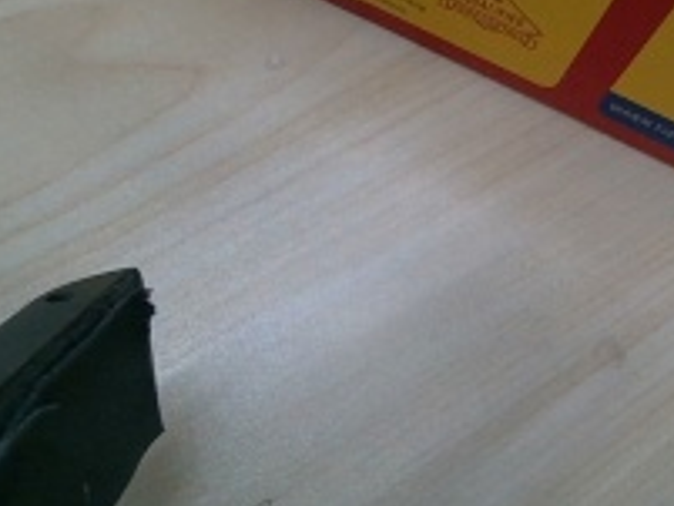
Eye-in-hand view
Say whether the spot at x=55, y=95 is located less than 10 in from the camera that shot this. Yes.
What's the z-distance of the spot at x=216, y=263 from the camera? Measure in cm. It's about 12.9 cm away.
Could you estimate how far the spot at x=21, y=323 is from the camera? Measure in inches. 3.0 in or so.
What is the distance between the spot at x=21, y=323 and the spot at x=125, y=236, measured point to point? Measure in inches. Roughly 2.1 in in a straight line.
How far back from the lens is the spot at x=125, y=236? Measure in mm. It's roughly 129 mm from the lens.
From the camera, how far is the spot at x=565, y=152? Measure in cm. The spot at x=565, y=152 sits about 14.7 cm away.
